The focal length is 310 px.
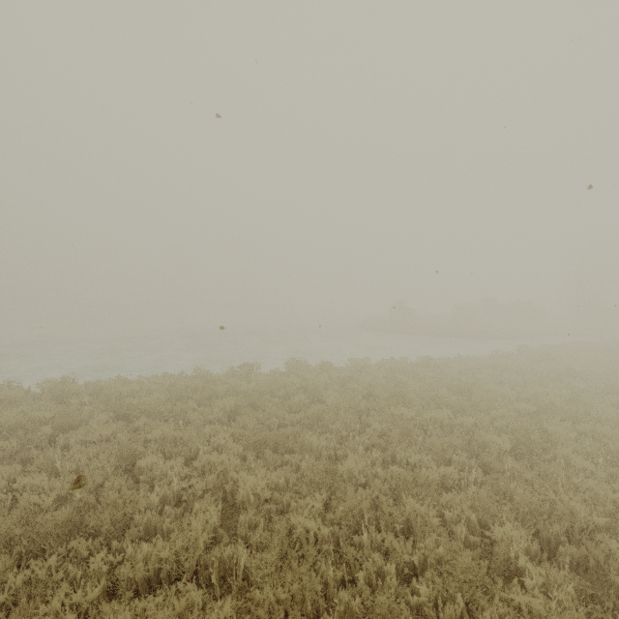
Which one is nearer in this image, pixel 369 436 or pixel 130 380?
pixel 369 436

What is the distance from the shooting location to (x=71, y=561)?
4156 millimetres

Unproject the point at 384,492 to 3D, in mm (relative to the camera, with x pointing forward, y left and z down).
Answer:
(5031, -1219, 2979)

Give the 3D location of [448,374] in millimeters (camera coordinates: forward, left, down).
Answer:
(12523, -5616, 2642)

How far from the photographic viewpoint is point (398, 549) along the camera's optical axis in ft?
12.8

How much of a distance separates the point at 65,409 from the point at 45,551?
16.9 feet

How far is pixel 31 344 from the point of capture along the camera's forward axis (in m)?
20.3

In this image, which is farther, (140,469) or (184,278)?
(184,278)

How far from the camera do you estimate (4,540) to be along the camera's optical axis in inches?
158

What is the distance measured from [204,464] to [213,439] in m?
0.98

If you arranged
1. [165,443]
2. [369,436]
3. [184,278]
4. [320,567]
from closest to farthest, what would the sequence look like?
[320,567] → [165,443] → [369,436] → [184,278]

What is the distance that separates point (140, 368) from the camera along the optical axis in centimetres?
1485

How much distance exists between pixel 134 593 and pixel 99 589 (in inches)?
24.1

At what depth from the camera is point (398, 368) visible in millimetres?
13086

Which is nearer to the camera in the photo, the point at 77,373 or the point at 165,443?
the point at 165,443

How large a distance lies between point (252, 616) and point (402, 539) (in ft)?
6.74

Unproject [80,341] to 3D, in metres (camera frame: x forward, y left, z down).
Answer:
(21.69, 16.03, 2.27)

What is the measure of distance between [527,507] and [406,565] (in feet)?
6.68

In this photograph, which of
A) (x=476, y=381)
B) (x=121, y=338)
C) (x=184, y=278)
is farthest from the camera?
(x=184, y=278)

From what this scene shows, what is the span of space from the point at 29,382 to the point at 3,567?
11.9m

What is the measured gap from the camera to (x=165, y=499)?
510cm
